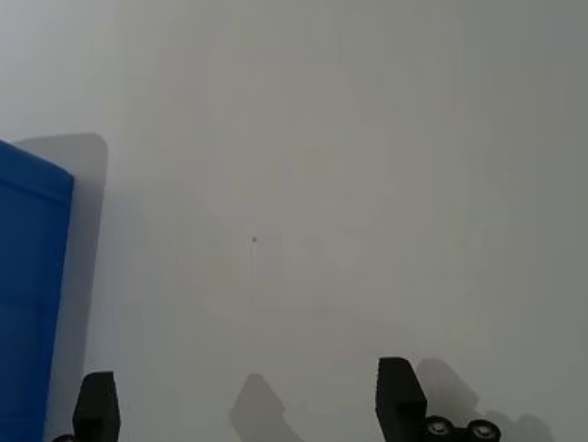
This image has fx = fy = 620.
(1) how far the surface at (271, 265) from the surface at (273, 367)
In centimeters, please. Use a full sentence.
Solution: The straight-line distance between the surface at (271, 265) and the surface at (273, 367) is 3.7 centimeters.
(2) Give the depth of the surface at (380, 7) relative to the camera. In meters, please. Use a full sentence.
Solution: From where the picture was taken, the surface at (380, 7) is about 0.242 meters away.
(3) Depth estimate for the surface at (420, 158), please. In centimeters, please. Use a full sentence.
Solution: In camera coordinates, the surface at (420, 158) has a depth of 21.9 centimeters.
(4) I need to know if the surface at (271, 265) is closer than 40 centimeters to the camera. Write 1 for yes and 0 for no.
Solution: 1
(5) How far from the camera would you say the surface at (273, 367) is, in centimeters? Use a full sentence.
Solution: In camera coordinates, the surface at (273, 367) has a depth of 22.4 centimeters.
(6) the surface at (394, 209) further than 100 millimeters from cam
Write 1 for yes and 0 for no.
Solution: 1
